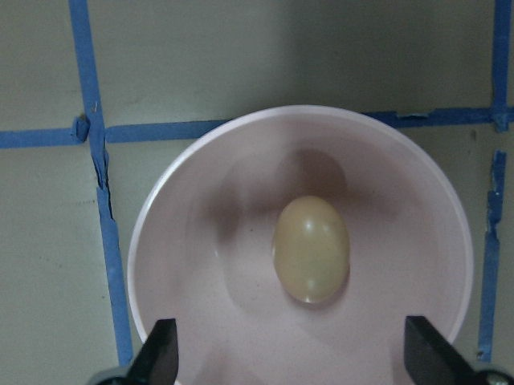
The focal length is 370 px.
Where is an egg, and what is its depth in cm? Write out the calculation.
Location: (311, 241)
Edge pixels: (310, 196), (310, 302)
Size in pixels = 302 − 196 = 106 px
True size ≈ 5.7 cm
Depth = focal length × true size ÷ size in pixels = 370 × 5.7 ÷ 106 = 19.9 cm
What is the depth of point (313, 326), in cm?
22.0
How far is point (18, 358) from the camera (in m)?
0.237
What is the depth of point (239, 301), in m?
0.222
